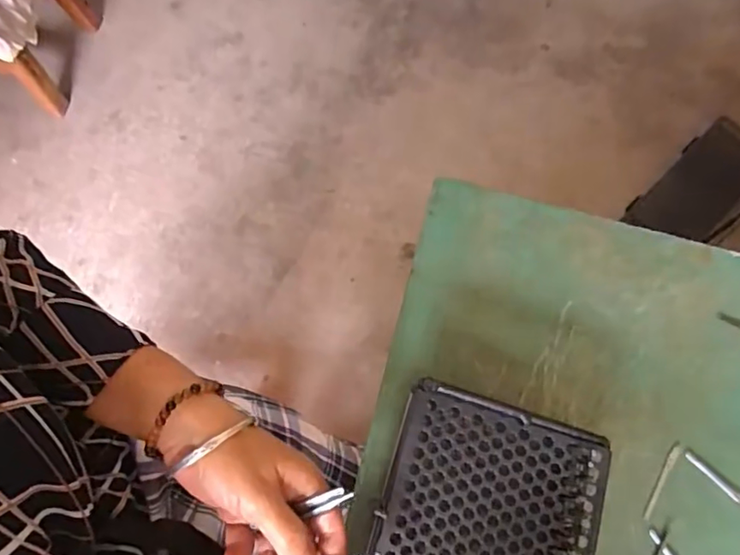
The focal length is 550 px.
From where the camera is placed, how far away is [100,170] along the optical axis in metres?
1.27

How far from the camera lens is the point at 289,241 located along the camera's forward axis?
1212 mm

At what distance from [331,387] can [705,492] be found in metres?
0.72

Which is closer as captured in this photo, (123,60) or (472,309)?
(472,309)

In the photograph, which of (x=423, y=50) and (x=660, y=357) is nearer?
(x=660, y=357)

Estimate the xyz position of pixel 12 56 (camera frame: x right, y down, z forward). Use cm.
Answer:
(-73.6, -45.3, 114.3)

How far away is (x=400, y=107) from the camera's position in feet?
4.51

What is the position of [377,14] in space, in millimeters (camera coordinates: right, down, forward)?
(18, -696, 1500)

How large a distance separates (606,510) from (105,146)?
4.241ft

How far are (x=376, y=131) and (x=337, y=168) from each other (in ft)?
0.46

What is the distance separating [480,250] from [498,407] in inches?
6.72

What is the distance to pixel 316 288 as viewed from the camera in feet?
3.76

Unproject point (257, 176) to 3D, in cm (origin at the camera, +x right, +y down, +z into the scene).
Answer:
(-26.2, -23.3, 127.9)

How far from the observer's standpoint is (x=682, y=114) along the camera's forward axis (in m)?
1.40

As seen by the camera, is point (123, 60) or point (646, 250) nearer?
point (646, 250)

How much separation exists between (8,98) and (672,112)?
163.5 centimetres

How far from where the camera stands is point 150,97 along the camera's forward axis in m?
1.34

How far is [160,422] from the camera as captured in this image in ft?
1.03

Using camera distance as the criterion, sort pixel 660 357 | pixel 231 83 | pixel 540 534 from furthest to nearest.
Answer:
pixel 231 83
pixel 660 357
pixel 540 534

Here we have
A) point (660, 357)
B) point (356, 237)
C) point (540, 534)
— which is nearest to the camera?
point (540, 534)

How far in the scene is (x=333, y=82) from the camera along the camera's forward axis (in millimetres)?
1445

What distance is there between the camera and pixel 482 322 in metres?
0.49

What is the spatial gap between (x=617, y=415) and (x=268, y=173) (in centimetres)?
99.8
